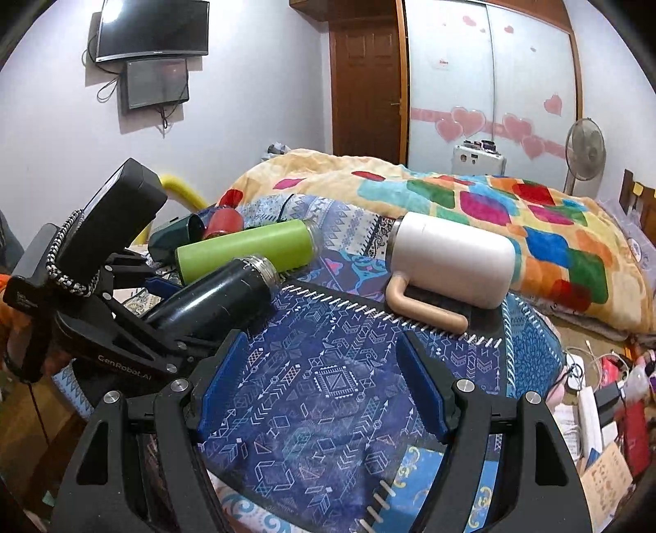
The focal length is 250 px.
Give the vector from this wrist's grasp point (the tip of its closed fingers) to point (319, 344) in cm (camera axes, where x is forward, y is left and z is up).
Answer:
(9.2, 0.2, -2.8)

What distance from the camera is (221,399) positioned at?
7.8cm

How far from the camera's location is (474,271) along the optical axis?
214 mm

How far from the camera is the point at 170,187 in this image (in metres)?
1.175

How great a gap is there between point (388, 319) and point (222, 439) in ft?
0.613

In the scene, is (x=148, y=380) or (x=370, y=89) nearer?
(x=148, y=380)

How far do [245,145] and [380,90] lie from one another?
5.191ft

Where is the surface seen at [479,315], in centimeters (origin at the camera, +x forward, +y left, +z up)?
(23.6, -17.3, -4.7)

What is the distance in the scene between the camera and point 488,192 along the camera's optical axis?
0.659 metres

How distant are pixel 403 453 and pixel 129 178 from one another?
0.227m

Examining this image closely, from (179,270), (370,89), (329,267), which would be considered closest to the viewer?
(179,270)

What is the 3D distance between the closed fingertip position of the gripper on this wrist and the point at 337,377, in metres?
0.078

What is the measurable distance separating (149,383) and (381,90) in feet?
9.416

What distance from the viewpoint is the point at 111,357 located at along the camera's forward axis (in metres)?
0.088

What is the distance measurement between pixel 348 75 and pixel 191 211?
7.221 feet

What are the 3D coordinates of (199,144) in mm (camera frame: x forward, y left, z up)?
(1285, 741, 781)

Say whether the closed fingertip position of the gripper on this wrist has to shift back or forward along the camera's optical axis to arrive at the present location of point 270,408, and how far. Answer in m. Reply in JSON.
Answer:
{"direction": "forward", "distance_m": 0.036}

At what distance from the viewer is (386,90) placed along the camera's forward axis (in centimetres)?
206.5

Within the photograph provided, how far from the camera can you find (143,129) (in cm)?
91.7

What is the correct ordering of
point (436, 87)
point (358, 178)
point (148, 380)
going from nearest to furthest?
point (148, 380) < point (358, 178) < point (436, 87)

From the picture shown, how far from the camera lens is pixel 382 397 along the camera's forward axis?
17.3 centimetres

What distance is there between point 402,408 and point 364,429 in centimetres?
3.3

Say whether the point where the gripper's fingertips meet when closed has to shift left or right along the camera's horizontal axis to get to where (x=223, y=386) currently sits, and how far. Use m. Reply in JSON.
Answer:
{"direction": "left", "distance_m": 0.037}

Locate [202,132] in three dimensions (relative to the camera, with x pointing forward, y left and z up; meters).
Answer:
(1.272, 0.729, 0.861)

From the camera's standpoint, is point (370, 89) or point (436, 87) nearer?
point (436, 87)

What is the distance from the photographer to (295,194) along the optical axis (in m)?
0.616

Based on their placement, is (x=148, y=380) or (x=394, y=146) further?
(x=394, y=146)
